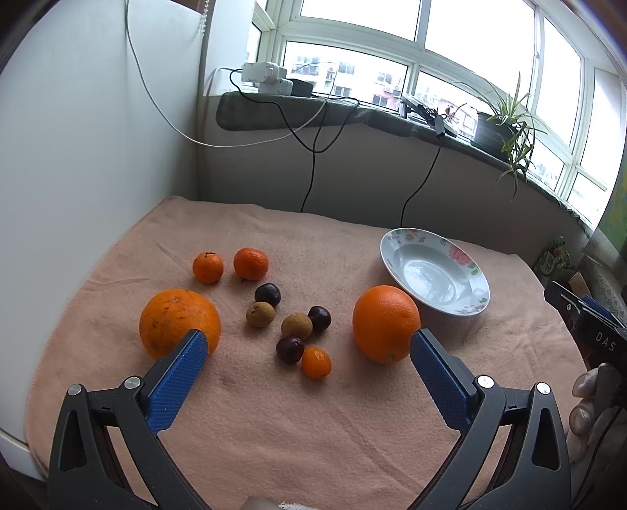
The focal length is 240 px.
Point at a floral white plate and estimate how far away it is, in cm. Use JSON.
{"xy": [468, 274], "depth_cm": 31.1}
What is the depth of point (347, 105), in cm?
41.2
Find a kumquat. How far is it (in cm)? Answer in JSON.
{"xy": [315, 363], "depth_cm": 18.5}
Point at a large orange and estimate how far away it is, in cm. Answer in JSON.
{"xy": [386, 323], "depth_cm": 18.6}
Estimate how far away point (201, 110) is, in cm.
41.1
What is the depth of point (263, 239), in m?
0.333
